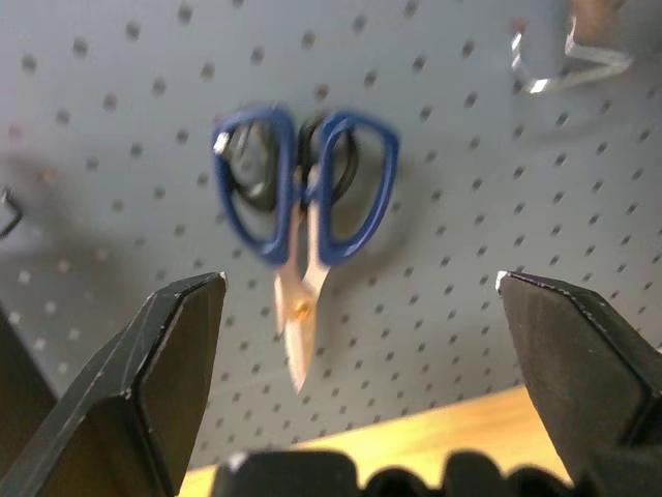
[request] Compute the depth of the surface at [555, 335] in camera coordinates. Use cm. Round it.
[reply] Around 8 centimetres
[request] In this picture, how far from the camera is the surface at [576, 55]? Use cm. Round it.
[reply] Around 20 centimetres
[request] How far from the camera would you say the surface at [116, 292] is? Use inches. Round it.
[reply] Around 10 inches
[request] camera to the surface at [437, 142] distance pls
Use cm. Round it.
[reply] Around 22 centimetres
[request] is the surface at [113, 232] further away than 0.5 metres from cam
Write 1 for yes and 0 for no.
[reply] 0
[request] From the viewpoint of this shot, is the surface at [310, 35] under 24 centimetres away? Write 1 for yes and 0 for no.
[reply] 1
